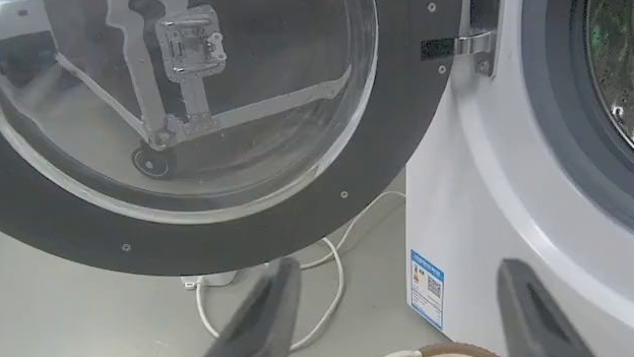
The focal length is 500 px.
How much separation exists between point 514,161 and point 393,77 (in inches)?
6.09

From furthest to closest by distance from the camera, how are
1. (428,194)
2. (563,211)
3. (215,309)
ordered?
(215,309) → (428,194) → (563,211)

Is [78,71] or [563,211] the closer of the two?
[78,71]

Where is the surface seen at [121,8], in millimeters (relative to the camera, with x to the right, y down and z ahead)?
(-128, -111, 366)

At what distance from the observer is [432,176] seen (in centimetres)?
59.3

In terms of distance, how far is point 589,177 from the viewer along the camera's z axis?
1.385ft

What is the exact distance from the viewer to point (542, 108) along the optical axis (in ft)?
1.473

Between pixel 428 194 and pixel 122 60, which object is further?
pixel 428 194

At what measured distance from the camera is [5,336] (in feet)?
2.743

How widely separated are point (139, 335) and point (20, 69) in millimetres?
540

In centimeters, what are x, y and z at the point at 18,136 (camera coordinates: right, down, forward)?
(-21.2, -2.8, 39.1)

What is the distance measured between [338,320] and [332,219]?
325 mm

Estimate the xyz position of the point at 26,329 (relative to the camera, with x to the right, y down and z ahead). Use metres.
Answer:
(-0.473, 0.248, 0.848)

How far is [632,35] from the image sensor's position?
666 mm

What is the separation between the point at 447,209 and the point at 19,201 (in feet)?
1.377

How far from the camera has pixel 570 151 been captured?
0.434m

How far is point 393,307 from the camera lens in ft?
2.574

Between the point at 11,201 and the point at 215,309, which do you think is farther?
the point at 215,309

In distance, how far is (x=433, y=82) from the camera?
1.558 feet

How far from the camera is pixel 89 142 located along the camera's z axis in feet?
1.291

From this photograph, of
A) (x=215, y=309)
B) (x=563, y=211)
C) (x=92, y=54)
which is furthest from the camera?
(x=215, y=309)

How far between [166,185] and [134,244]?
0.084m

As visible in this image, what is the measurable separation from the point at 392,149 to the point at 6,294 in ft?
2.628
